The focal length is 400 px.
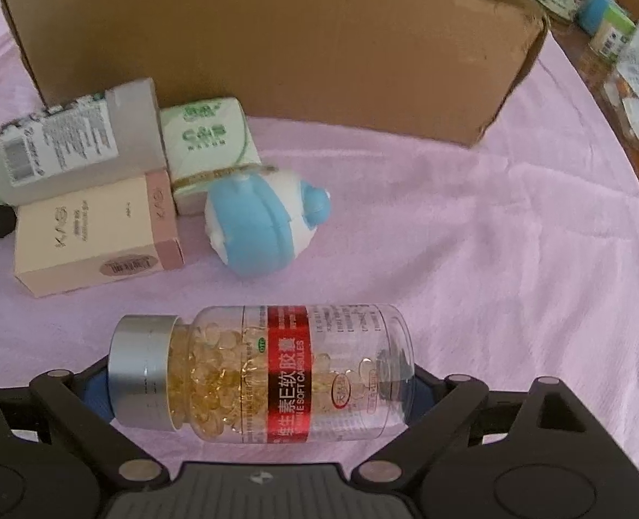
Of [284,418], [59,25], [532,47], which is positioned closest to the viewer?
[284,418]

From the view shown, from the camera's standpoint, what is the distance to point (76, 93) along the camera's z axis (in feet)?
0.649

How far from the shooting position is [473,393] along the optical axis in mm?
86

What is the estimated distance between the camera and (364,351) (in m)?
0.112

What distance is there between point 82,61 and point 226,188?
0.416 ft

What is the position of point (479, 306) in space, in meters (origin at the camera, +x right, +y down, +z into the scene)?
(0.081, 0.023, 0.192)

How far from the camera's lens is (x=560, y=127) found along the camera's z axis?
11.19 inches

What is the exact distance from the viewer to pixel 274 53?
7.27 inches

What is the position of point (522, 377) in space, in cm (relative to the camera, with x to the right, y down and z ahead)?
(10.3, 5.7, 17.9)

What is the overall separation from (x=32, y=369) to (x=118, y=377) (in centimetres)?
8.5

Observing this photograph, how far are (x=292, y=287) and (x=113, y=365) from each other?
0.095m

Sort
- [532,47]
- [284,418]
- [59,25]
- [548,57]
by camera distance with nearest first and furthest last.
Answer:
[284,418] < [59,25] < [532,47] < [548,57]

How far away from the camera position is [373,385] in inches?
4.29

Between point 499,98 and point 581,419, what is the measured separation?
0.632 ft

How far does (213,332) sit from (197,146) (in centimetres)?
11.3

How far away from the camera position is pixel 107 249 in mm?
151

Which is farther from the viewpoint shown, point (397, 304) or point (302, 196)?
point (397, 304)

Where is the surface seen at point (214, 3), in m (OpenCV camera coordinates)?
(-0.044, -0.118, 0.155)

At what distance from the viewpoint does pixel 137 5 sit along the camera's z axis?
0.494 feet

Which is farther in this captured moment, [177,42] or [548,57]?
[548,57]

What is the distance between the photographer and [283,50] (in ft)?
0.602

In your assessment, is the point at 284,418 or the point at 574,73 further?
the point at 574,73

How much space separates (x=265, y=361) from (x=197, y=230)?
0.334 ft
